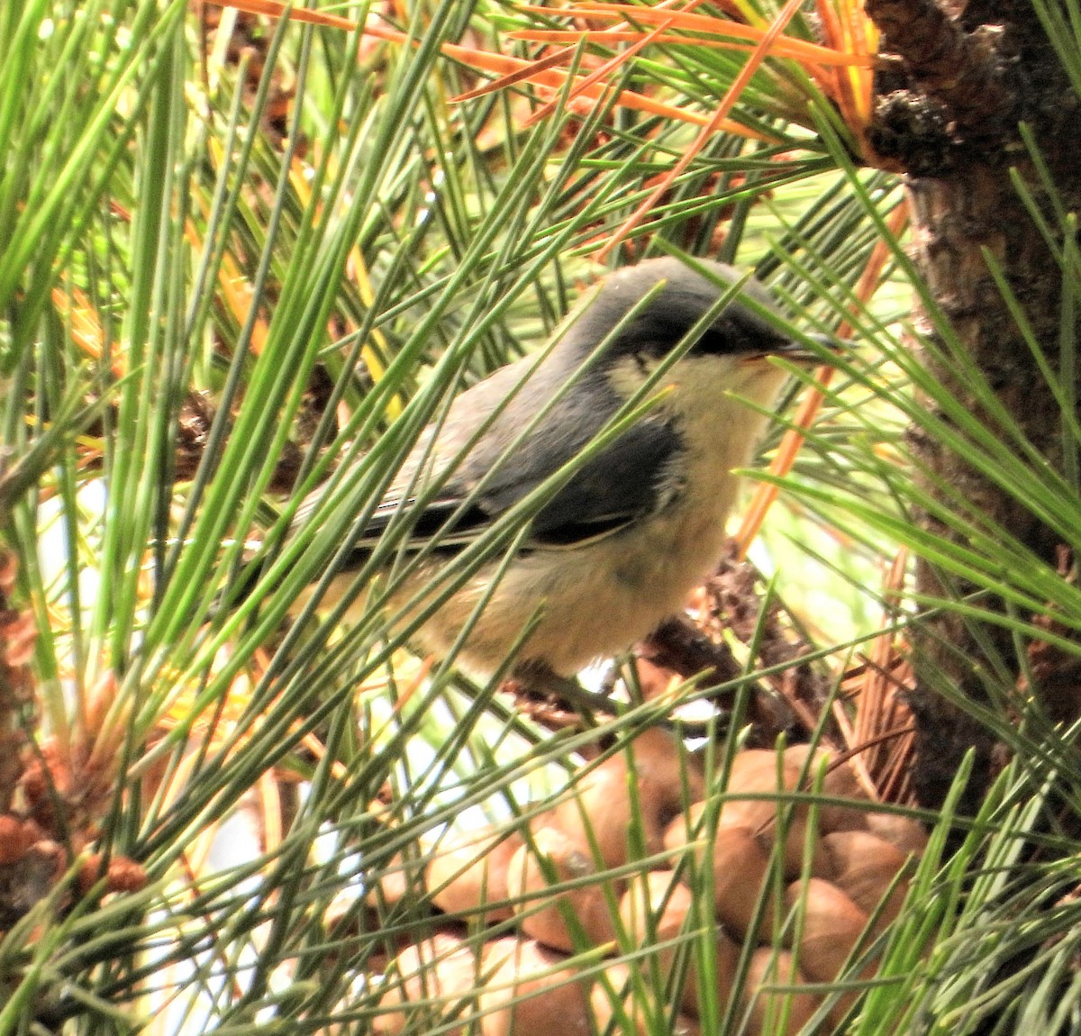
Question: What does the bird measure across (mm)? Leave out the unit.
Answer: 42

